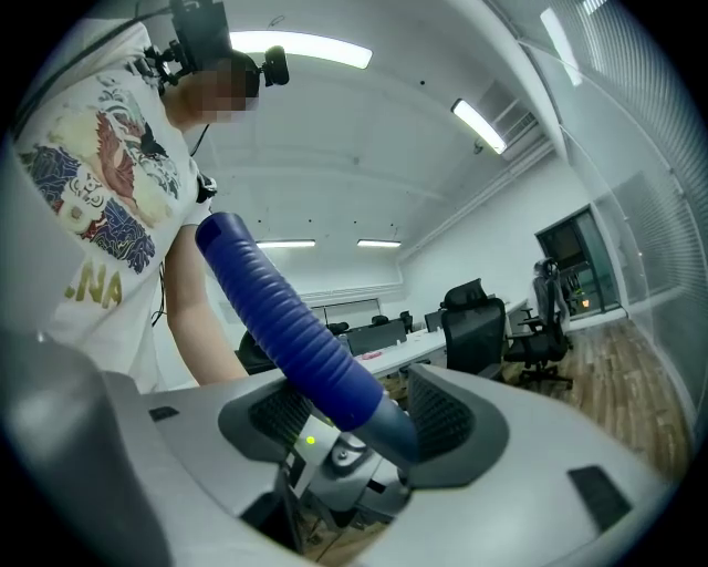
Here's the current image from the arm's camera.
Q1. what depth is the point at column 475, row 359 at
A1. 94 centimeters.

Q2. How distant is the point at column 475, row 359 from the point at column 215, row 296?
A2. 495 centimeters.

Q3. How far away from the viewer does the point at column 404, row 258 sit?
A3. 533 centimeters.

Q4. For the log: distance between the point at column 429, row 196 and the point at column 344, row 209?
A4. 203 centimeters.

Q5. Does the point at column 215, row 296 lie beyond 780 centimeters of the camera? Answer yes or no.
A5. No.

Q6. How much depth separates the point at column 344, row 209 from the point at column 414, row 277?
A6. 155 centimeters.

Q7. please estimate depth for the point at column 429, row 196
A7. 349 centimeters.

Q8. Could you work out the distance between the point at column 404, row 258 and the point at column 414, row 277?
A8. 72 centimeters.

